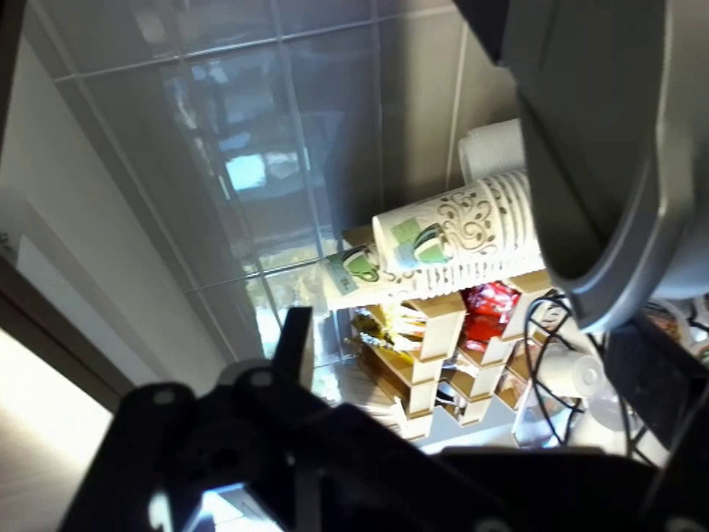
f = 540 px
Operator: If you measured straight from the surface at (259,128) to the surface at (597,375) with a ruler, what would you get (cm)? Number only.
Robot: 46.5
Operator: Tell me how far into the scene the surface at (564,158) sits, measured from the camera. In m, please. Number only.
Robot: 0.233
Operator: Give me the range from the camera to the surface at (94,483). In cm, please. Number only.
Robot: 8.5
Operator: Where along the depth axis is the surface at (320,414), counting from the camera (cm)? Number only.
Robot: 9.6
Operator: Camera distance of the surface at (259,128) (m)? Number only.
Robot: 0.667
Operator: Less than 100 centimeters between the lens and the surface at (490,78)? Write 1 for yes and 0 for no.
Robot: 1
